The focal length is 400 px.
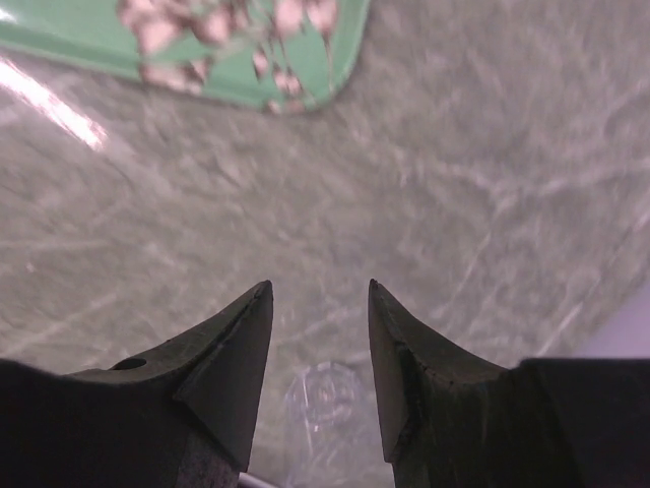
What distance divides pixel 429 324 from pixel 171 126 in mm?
252

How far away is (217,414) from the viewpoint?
82 millimetres

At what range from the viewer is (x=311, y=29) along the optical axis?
0.246 metres

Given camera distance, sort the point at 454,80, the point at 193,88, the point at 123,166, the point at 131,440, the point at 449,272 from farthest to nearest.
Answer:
1. the point at 449,272
2. the point at 454,80
3. the point at 123,166
4. the point at 193,88
5. the point at 131,440

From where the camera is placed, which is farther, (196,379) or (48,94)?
(48,94)

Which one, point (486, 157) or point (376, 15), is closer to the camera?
point (376, 15)

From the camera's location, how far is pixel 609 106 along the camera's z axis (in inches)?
12.15

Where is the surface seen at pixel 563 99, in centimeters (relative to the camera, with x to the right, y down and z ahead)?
(17.4, -10.8, 29.9)

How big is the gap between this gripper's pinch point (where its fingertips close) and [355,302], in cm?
17.6

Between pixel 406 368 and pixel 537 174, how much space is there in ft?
0.969

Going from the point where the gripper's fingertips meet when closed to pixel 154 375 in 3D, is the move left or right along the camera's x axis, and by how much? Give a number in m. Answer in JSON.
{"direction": "left", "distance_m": 0.023}

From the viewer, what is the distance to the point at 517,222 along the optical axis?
0.327 m

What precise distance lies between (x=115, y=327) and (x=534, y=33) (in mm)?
366

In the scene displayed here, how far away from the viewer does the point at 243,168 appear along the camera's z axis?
10.59 inches

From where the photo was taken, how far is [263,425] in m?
0.344

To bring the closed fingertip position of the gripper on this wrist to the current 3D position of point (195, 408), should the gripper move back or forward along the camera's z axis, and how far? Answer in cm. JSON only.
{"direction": "back", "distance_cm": 8.1}

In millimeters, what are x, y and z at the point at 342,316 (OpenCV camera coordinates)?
(8, 60, 323)

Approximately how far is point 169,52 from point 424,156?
0.180m

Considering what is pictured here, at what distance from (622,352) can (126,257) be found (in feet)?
1.485

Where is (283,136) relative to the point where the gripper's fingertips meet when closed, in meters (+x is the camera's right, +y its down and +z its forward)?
(-0.027, -0.089, 0.118)

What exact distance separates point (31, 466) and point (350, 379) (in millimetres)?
327

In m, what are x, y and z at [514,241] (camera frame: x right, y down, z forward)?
(0.152, 0.000, 0.332)

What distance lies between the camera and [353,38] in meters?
0.242

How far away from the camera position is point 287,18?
241mm

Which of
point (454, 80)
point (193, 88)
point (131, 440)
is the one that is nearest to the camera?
point (131, 440)

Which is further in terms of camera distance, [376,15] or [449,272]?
[449,272]

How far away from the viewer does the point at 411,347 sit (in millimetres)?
84
